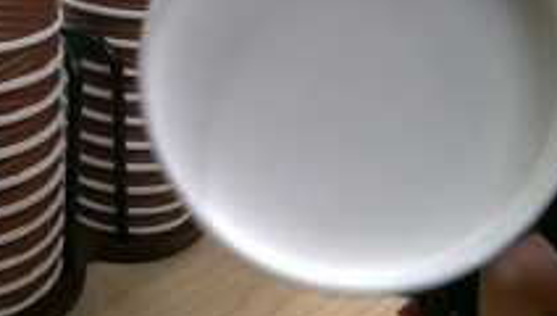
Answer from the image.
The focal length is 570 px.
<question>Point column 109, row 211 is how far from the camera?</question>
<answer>That's 315 mm.</answer>
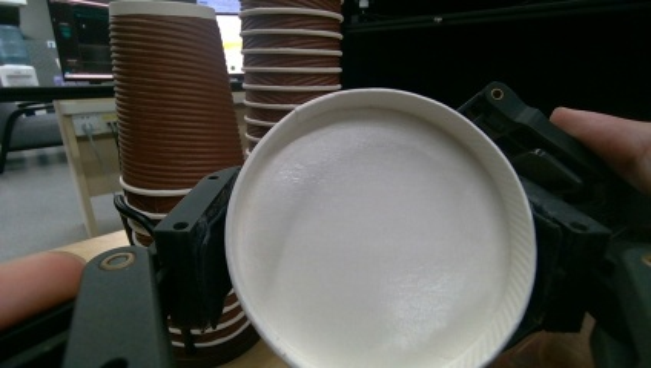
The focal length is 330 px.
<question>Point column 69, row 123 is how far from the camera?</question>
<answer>That's 1299 mm.</answer>
